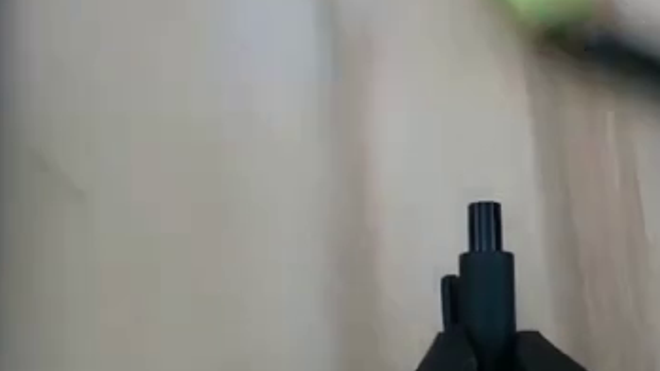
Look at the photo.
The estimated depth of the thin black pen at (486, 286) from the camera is 0.099 m.
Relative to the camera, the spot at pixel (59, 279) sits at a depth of 0.151 m.
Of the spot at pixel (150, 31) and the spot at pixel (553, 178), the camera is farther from the spot at pixel (150, 31).
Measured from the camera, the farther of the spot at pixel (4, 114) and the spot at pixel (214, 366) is the spot at pixel (4, 114).
